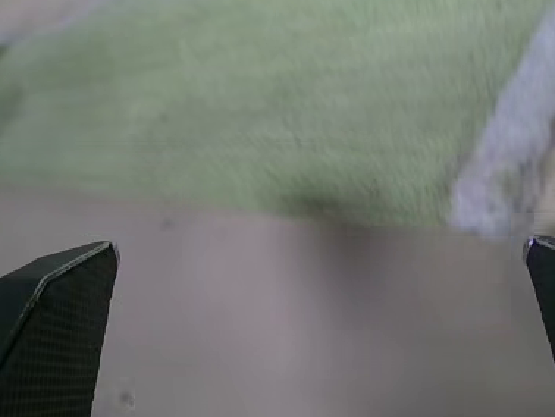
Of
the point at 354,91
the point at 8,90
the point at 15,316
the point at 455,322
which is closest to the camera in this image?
the point at 15,316

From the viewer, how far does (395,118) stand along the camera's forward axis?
0.138m

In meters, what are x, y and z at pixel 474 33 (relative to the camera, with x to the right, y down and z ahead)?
(0.044, -0.039, 0.130)

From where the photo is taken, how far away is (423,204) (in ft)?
0.411

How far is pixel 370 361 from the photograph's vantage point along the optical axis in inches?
4.86

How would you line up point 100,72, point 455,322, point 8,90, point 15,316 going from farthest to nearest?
point 8,90
point 100,72
point 455,322
point 15,316

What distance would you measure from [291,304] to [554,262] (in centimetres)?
7.0

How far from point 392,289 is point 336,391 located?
0.084ft

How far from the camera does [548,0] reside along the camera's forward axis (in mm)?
121

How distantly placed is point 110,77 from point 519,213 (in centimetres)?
20.7

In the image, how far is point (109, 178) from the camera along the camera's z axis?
238 millimetres

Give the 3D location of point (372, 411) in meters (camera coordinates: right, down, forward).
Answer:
(0.019, 0.042, 0.119)

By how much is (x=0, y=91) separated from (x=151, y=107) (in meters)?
0.216

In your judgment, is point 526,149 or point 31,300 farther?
point 526,149

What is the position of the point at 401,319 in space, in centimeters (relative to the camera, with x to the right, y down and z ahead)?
(2.6, 2.3, 12.1)

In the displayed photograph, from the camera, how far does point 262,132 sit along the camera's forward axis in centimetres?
17.4

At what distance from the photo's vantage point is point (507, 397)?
9.9cm

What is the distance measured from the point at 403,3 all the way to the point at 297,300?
81mm

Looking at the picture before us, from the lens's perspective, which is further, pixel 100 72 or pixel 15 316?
pixel 100 72

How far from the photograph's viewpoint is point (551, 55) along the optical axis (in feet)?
0.384

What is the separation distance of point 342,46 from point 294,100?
2.0 centimetres

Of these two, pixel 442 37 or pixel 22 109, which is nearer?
pixel 442 37

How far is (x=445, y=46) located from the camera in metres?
0.135
